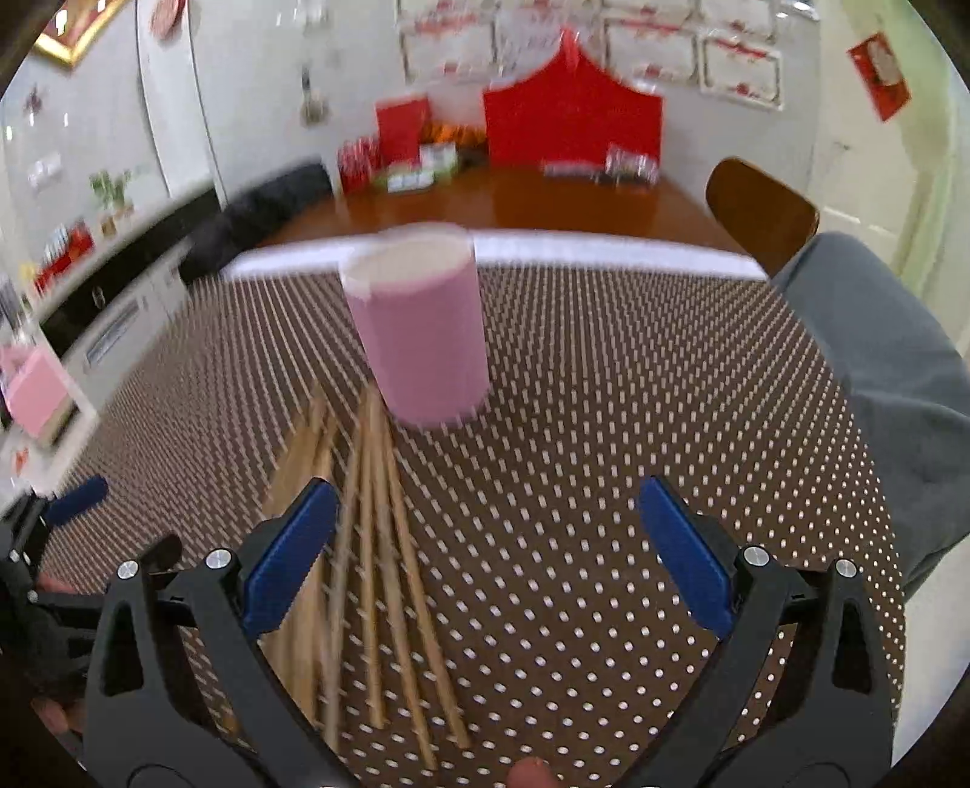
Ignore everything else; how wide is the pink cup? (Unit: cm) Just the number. 7.8
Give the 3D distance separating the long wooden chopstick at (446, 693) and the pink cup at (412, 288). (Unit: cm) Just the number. 21.1
